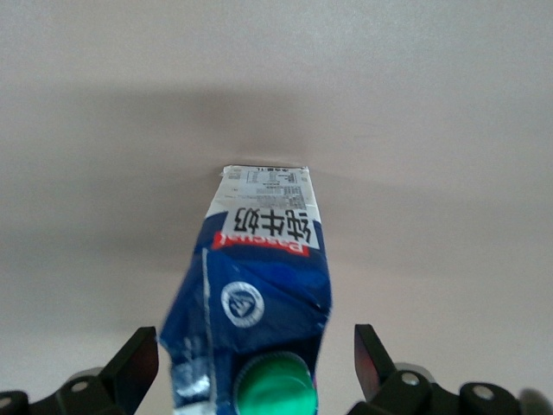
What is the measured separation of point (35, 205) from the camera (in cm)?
30.8

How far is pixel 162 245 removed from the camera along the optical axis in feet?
1.07

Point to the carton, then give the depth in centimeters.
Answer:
(263, 269), 14.4 centimeters

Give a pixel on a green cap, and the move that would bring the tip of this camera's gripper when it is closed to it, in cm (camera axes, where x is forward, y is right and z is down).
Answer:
(274, 389), offset (-4.1, 0.9, 0.7)

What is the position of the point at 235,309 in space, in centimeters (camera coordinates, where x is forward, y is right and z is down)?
(13.4, -1.7, 4.0)

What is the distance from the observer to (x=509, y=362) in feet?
1.29

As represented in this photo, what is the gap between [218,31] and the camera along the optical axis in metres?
0.25

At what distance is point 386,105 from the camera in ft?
0.90

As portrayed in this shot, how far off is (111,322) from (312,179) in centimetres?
27.0

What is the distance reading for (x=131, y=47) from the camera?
25.7 cm

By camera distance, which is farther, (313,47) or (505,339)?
(505,339)

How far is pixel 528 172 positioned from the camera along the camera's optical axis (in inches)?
11.80

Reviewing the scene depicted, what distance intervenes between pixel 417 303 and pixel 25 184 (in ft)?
1.32

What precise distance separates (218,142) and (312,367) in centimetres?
20.6

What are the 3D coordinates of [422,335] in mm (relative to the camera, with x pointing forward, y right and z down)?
(377, 164, 144)

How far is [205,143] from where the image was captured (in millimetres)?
287

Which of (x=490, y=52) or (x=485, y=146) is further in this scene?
(x=485, y=146)

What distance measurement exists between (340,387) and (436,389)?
0.35m
